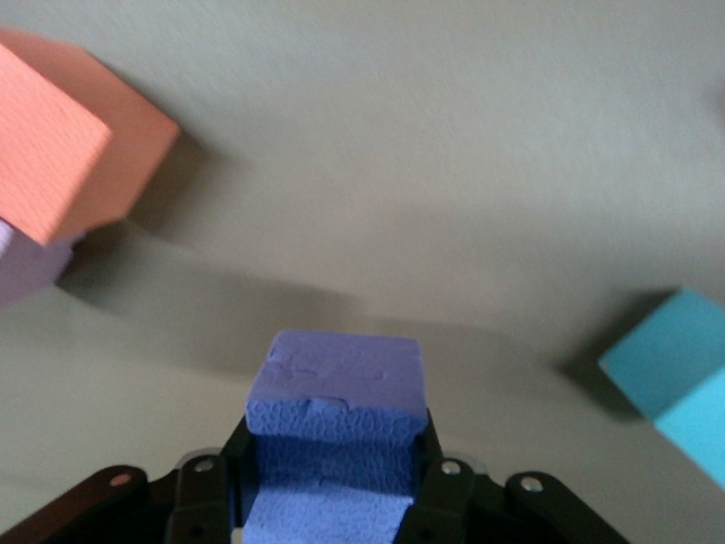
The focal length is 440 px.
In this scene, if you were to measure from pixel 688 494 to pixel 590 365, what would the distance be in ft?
0.395

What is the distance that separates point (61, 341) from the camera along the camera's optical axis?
0.861 ft

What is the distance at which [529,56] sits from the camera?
20.6cm

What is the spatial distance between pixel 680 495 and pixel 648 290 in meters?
0.149

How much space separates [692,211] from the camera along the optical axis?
22.6 centimetres

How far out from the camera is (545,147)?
0.717 ft

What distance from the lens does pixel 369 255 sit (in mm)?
239

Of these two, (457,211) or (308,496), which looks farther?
(457,211)

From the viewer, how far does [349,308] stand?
0.249 meters

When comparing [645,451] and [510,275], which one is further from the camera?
[645,451]

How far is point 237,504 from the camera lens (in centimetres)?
12.1

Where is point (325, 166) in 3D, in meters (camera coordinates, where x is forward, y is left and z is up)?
(0.225, 0.021, 0.057)

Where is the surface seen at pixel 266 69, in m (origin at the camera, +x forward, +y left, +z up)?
(0.211, 0.048, 0.100)

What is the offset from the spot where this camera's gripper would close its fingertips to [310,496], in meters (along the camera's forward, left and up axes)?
(-0.028, 0.007, -0.006)

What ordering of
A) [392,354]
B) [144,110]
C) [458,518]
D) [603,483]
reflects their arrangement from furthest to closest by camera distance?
[603,483]
[144,110]
[392,354]
[458,518]

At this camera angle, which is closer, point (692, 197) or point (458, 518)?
point (458, 518)

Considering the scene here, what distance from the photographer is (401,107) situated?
0.215 meters

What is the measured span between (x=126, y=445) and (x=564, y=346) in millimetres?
283

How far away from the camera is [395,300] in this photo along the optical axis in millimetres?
247

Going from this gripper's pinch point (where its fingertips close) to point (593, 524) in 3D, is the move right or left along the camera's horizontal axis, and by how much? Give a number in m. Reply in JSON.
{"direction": "right", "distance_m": 0.059}

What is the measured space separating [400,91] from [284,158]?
66mm

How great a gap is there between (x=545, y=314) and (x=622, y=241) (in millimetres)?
55

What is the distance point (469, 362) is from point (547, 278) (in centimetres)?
6.5

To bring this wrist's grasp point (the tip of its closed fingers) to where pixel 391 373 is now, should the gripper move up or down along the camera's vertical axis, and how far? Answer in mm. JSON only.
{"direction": "up", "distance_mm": 30}

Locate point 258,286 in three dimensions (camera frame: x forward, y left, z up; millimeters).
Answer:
(247, 60, -5)

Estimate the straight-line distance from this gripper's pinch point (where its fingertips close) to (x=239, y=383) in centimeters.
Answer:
12.3

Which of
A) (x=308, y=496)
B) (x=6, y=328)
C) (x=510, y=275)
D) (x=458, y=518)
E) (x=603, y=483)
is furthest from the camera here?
(x=603, y=483)
